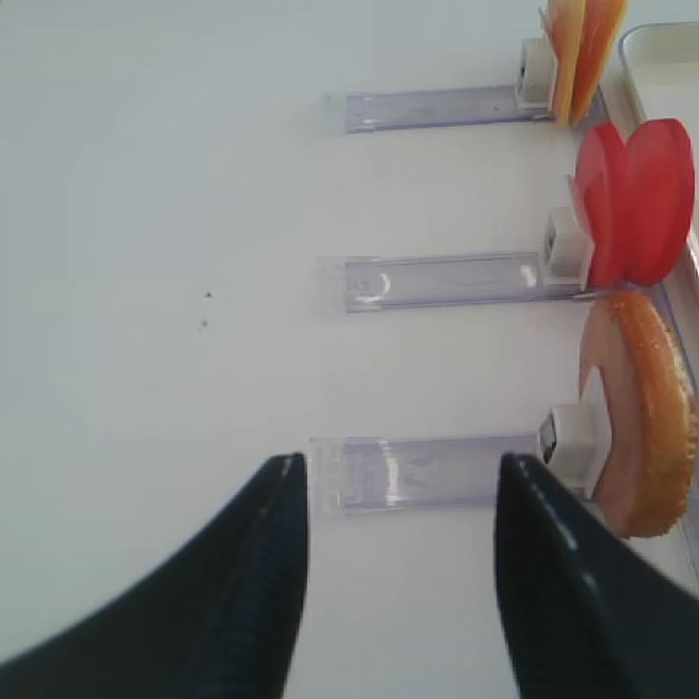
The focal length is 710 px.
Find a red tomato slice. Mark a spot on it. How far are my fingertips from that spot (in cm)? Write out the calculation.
Where the fingertips would meet: pixel (402, 481), depth ≈ 12.1 cm
Red tomato slice: pixel (661, 171), depth ≈ 33.7 cm
Forward = object depth − fingertip depth = 33.7 − 12.1 = 21.6 cm
Right of the fingertips ≈ 12.4 cm
Down from the fingertips ≈ -9.7 cm
Straight-line distance = √(forward² + right² + down²) = √(21.6² + 12.4² + (-9.7)²) = 26.7 cm
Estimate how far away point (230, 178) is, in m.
0.455
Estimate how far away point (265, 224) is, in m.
0.430
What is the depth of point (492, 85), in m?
0.493
